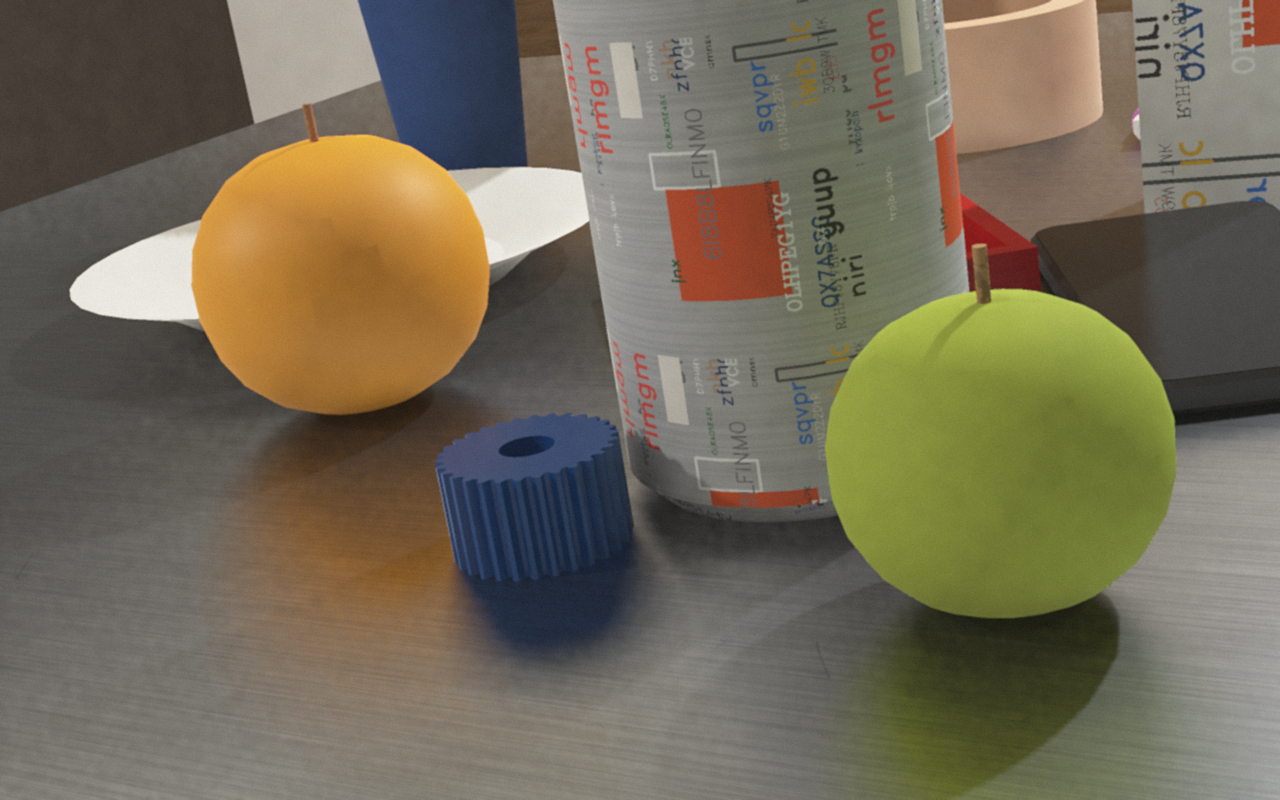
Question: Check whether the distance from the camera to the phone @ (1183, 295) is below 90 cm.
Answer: Yes

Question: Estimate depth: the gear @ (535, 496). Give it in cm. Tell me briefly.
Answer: Its depth is about 35.8 cm.

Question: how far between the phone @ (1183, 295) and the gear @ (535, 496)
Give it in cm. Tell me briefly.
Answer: Close to 18.9 cm.

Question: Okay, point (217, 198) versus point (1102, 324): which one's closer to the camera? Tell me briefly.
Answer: Point (1102, 324).

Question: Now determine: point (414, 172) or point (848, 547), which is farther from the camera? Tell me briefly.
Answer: The more distant is point (414, 172).

